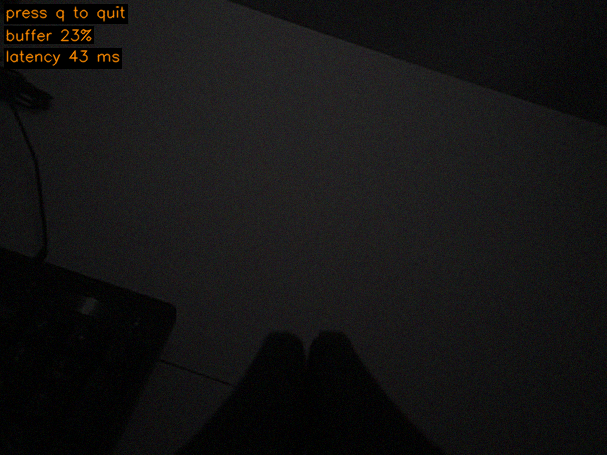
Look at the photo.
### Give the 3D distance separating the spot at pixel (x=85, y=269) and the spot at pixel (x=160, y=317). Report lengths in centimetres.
About 6.5 centimeters.

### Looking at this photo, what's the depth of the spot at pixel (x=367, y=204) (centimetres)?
About 49.7 centimeters.

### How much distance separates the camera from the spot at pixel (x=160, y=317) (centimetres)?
About 36.3 centimeters.

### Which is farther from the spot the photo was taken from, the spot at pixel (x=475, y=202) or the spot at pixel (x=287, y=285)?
The spot at pixel (x=475, y=202).

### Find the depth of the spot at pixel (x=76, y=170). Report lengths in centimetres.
About 45.7 centimeters.

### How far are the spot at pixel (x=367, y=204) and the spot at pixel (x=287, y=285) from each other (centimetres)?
About 10.3 centimeters.

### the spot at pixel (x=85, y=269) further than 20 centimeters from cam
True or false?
True.

